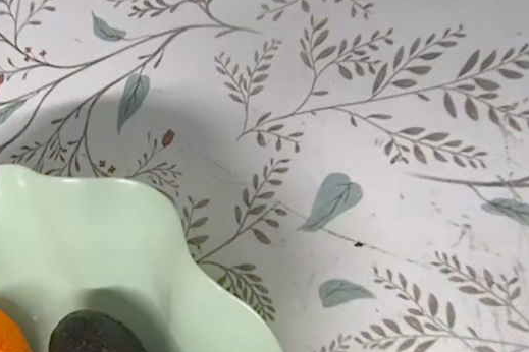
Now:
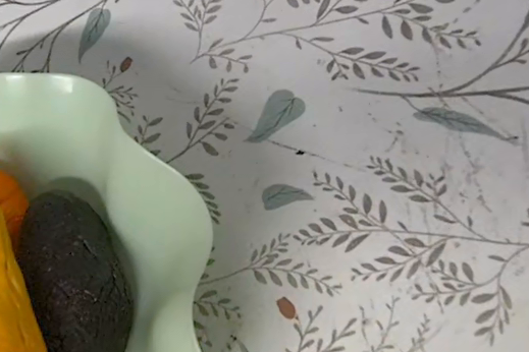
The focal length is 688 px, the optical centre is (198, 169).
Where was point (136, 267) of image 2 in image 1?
out of view
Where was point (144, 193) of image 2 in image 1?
[208, 316]
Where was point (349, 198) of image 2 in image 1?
[413, 298]
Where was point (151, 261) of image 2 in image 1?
out of view
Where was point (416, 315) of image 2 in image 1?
out of view
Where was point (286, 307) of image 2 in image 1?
out of view
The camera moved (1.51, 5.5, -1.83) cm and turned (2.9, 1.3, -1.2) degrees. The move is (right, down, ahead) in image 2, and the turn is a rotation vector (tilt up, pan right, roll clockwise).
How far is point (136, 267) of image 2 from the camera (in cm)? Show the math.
In image 1: out of view, so can't triangulate
Depth by eye: about 29.5 cm
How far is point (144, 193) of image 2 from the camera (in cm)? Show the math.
In image 1: (208, 316)
Lens distortion: small, but non-square pixels can throw off triangulation
Depth by eye: about 27.6 cm
